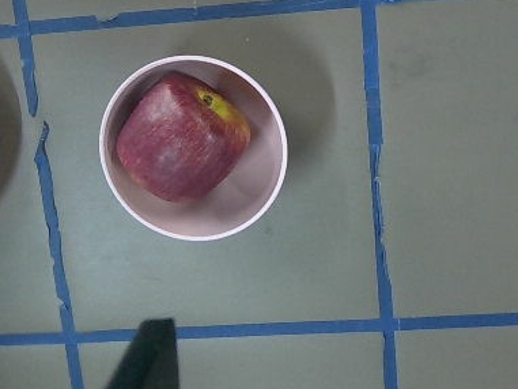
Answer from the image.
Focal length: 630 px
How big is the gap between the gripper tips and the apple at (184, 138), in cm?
Around 24.0 cm to the apple at (184, 138).
